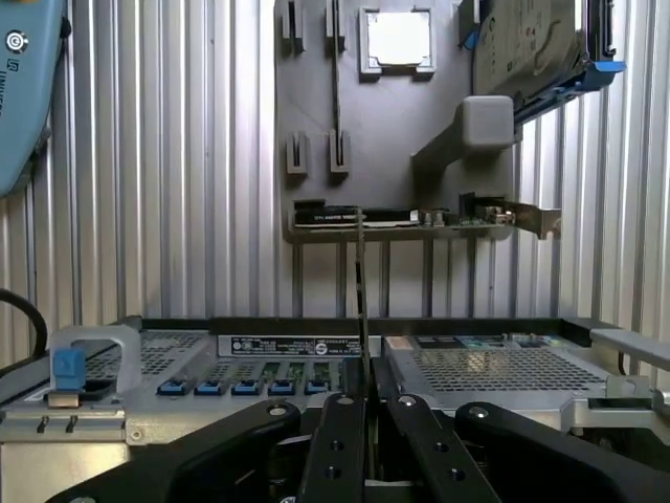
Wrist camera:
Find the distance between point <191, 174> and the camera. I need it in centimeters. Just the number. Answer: 36.8
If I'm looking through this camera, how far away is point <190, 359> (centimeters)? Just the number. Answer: 29.0
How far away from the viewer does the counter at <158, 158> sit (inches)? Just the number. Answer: 14.4
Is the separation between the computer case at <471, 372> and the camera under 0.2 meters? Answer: Nope
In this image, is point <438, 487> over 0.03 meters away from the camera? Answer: Yep
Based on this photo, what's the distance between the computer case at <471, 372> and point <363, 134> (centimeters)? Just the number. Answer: 21.4
